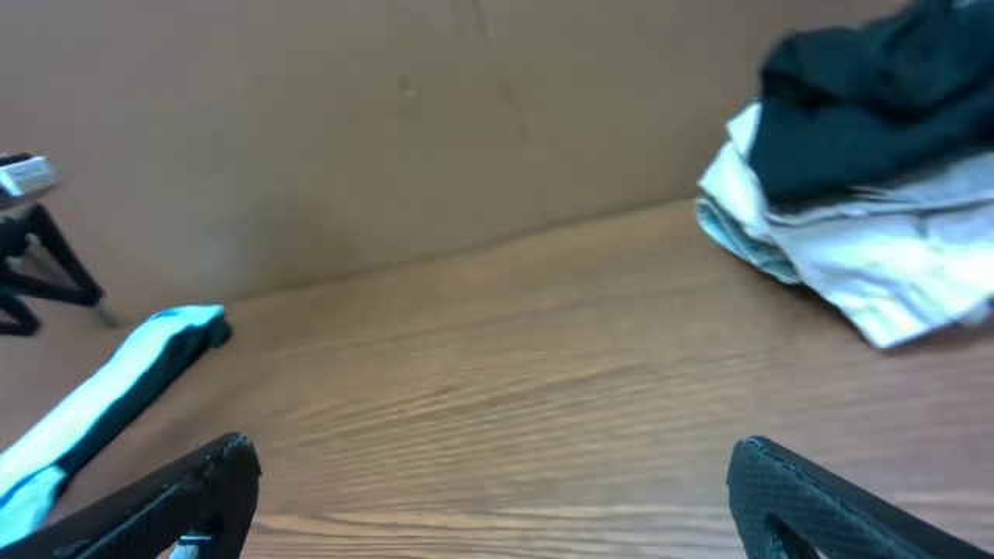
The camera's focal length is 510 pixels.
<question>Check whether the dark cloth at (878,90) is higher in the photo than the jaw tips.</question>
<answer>yes</answer>
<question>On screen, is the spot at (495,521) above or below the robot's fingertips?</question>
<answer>below</answer>
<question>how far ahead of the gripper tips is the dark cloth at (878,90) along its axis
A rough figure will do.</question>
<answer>about 26 cm</answer>
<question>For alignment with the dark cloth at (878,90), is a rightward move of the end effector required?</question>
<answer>yes</answer>
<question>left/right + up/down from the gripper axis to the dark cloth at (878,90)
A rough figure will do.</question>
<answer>right 24 cm; up 5 cm</answer>
